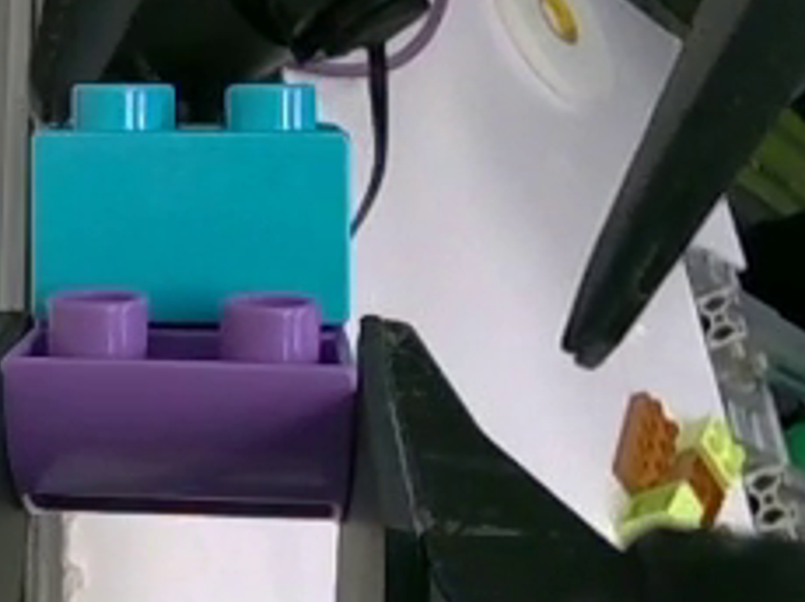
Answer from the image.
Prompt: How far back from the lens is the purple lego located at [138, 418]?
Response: 124 mm

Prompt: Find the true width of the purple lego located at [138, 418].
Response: 18 mm

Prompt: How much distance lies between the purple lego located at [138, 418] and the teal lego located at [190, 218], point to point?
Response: 22 mm

